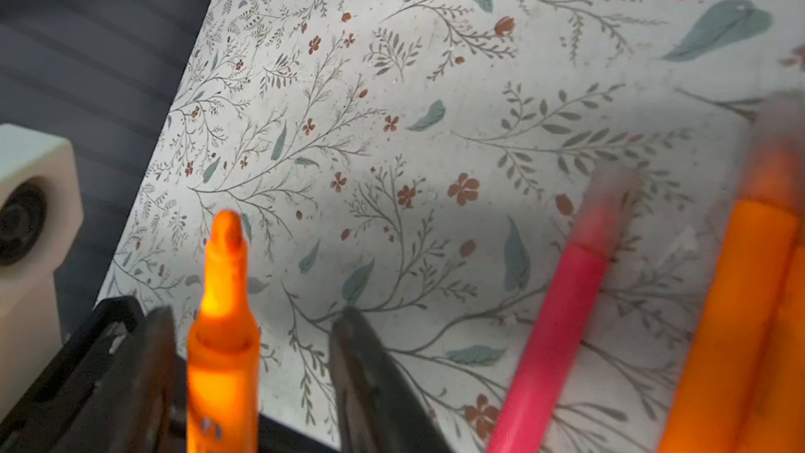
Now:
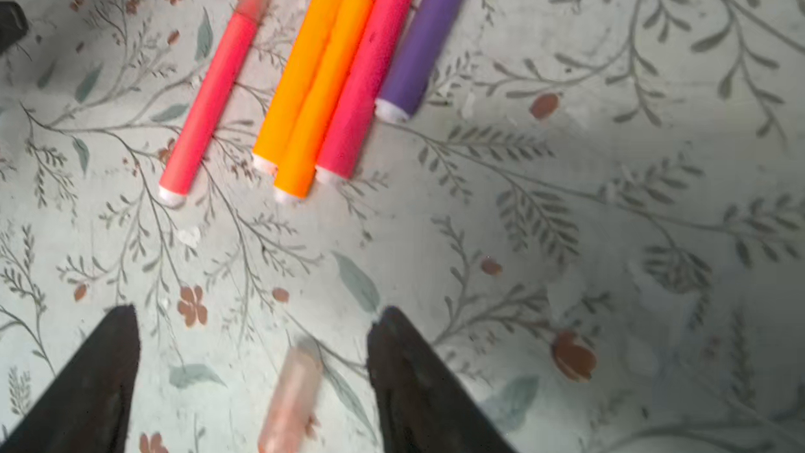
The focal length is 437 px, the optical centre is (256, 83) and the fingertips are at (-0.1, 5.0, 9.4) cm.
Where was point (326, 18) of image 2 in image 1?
[765, 289]
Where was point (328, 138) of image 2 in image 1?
out of view
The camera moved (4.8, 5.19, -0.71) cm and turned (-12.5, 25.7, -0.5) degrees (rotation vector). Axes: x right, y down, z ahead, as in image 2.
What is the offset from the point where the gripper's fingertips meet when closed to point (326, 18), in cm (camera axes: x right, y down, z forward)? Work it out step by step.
Match in image 1: (765, 289)
Lens distortion: small, but non-square pixels can throw off triangulation
Depth ≈ 20.7 cm
Right of the camera ≈ 3.4 cm
Down from the camera ≈ -2.9 cm
From the fingertips = (right, down, depth) − fingertips = (3.4, -2.9, 20.7) − (-0.1, 5.0, 9.4) = (3.5, -7.9, 11.3) cm
Would closing now pinch that exact spot? no
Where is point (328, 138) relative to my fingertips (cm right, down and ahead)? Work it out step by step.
Match in image 1: out of view, so can't triangulate
Depth ≈ 19.0 cm
Right of the camera = (x − centre x) × depth / focal length = (328 − 256) × 19.0 / 437 = 3.1 cm
Down from the camera = (y − centre y) × depth / focal length = (138 − 83) × 19.0 / 437 = 2.4 cm
From the fingertips = (right, down, depth) − fingertips = (3.1, 2.4, 19.0) − (-0.1, 5.0, 9.4) = (3.2, -2.6, 9.6) cm
Would closing now pinch that exact spot? no
